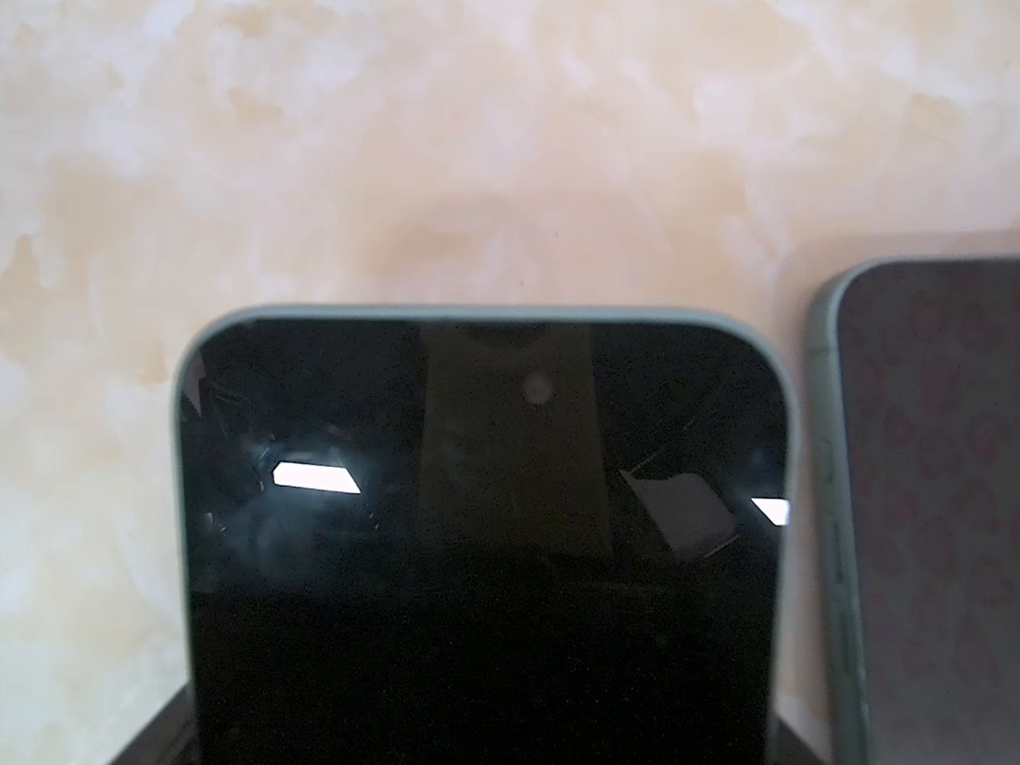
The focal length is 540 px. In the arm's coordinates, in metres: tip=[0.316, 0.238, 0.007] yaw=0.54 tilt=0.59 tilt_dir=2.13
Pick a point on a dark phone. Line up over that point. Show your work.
Dark phone: at (1019, 390)
Where the gripper would land: (454, 654)
Offset right in the image: about 0.100 m
Offset up in the image: about 0.044 m
Image right, in the arm's axes = (cos(yaw), sin(yaw)) = (cos(0.54), sin(0.54)) = (0.858, 0.514)
Image up, in the arm's axes = (-sin(yaw), cos(yaw)) = (-0.514, 0.858)
Move = offset right * image right + offset up * image up = 0.100 * (0.858, 0.514) + 0.044 * (-0.514, 0.858) = (0.063, 0.089) m
Target = tip + move = (0.316, 0.238) + (0.063, 0.089) = (0.379, 0.327) m
Length of the move = sqrt(0.063^2 + 0.089^2) = 0.109 m
Lined up to begin with (within 0.02 m)? 0.109 >= 0.02, so no
